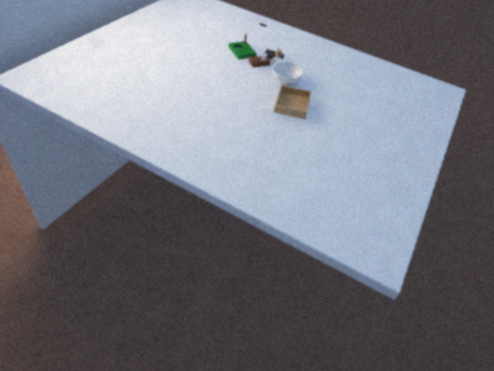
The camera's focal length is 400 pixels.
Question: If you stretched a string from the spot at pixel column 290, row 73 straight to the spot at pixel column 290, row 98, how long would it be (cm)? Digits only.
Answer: 13.4

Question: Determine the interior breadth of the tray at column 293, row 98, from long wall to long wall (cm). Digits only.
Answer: 8.6

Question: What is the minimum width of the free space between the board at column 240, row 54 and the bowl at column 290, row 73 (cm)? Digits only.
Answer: 10.2

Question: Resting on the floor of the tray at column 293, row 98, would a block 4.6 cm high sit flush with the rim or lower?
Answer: no

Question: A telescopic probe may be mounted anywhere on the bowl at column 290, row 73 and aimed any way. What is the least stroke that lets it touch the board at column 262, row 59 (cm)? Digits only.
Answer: 4.0

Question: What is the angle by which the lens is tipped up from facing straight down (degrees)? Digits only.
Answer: 43

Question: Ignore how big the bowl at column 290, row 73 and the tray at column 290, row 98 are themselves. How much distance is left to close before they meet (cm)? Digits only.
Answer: 2.8

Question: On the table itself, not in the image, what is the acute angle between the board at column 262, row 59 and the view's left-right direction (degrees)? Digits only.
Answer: 20

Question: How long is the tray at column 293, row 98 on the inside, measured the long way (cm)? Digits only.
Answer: 10.1

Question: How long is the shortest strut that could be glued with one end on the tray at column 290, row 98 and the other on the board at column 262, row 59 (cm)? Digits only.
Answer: 14.2

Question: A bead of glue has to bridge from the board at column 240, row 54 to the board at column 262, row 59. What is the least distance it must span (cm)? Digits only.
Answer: 2.1

